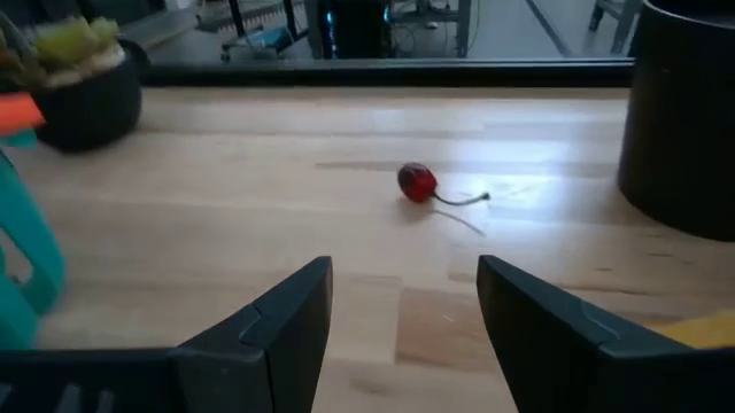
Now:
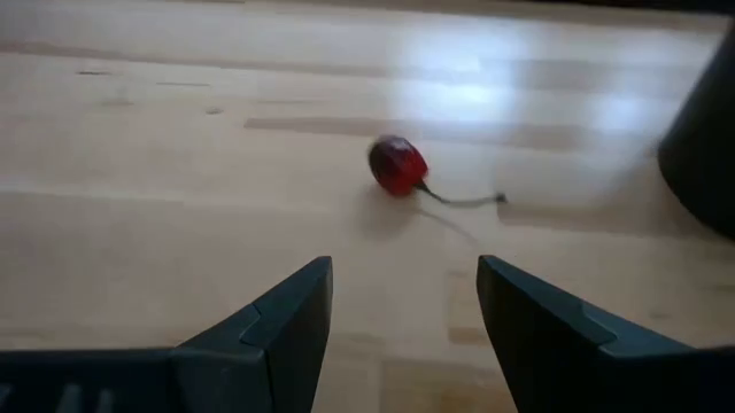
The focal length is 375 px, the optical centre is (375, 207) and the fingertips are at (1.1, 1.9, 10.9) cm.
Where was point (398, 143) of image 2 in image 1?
[416, 166]
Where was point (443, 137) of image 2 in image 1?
[453, 169]
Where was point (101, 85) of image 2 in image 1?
[229, 148]
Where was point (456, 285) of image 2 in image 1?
[457, 251]
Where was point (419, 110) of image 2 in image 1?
[438, 155]
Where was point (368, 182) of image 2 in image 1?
[397, 195]
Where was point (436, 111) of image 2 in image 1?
[451, 156]
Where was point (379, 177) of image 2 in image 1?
[404, 190]
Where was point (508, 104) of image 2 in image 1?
[502, 150]
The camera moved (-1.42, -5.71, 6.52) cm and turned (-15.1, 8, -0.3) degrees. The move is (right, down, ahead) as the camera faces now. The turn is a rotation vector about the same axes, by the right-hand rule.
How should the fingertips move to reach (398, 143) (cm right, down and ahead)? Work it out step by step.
Same point in image 1: (416, 166)
Lens distortion: small
Without the rotation = (416, 166) rotated by (15.1, -8, 0.3) degrees = (365, 61)
Shift in y = 61 - 143 = -82 px
Pixels from centre = 61 - 207 = -146 px
Depth = (focal length · move down - pixels from centre · move ahead) / shift = (375 · (-5.71) - (-146) · 6.52) / (-82) = (-2141.25 - (-951.92)) / (-82) = -1189.33 / (-82) = 14.5 cm
Right of the camera = (x - centre x) · depth / focal length = (398 - 375) · 14.5 / 375 = 0.9 cm
Down from the camera = (y - centre y) · depth / focal length = (143 - 207) · 14.5 / 375 = -2.5 cm
From the fingertips = (right, down, depth) - fingertips = (0.9, -2.5, 14.5) - (1.1, 1.9, 10.9) = (-0.2, -4.4, 3.6) cm
If I closed now, would that point be between the fingertips? no
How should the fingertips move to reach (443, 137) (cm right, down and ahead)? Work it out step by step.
Same point in image 1: (453, 169)
Lens distortion: small
Without the rotation = (453, 169) rotated by (15.1, -8, 0.3) degrees = (403, 66)
Shift in y = 66 - 137 = -71 px
Pixels from centre = 66 - 207 = -141 px
Depth = (focal length · move down - pixels from centre · move ahead) / shift = (375 · (-5.71) - (-141) · 6.52) / (-71) = (-2141.25 - (-919.32)) / (-71) = -1221.93 / (-71) = 17.2 cm
Right of the camera = (x - centre x) · depth / focal length = (443 - 375) · 17.2 / 375 = 3.1 cm
Down from the camera = (y - centre y) · depth / focal length = (137 - 207) · 17.2 / 375 = -3.2 cm
From the fingertips = (right, down, depth) - fingertips = (3.1, -3.2, 17.2) - (1.1, 1.9, 10.9) = (2.0, -5.1, 6.3) cm
If I closed now, would that point be between the fingertips? no
